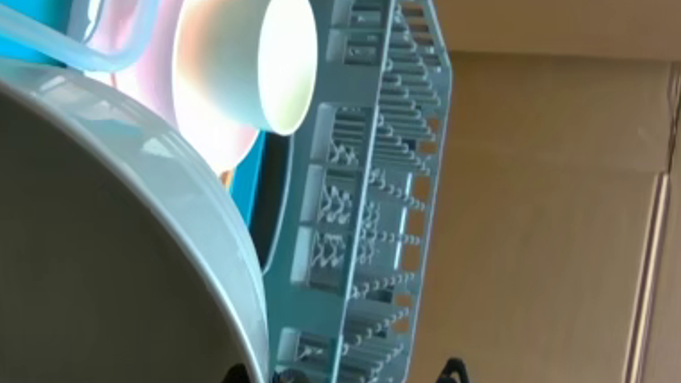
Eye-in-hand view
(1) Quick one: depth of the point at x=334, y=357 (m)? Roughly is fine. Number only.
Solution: 0.47
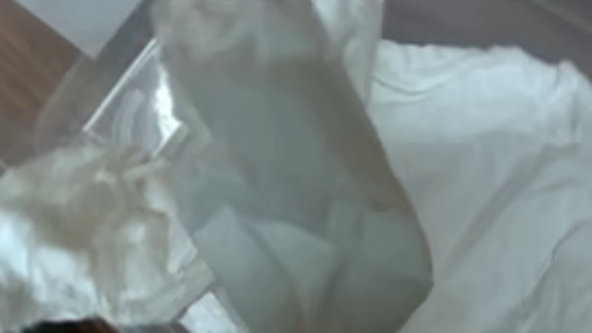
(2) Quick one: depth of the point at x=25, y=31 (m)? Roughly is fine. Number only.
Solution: 0.26
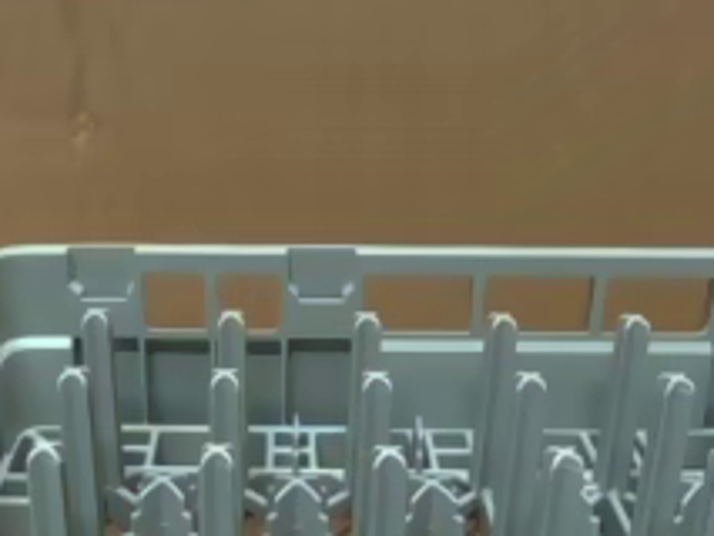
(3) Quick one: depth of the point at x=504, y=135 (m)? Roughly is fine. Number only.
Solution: 0.60
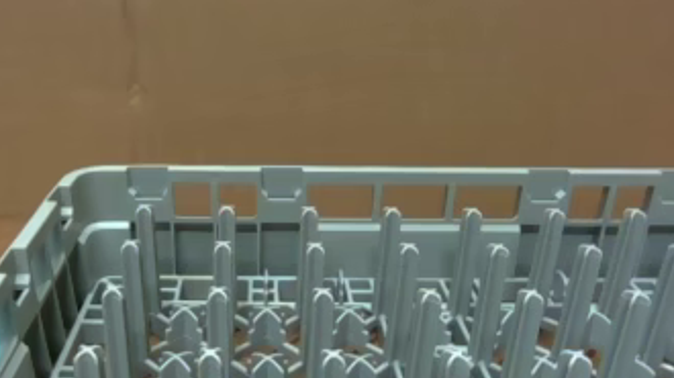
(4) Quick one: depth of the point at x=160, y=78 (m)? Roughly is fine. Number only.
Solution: 0.58
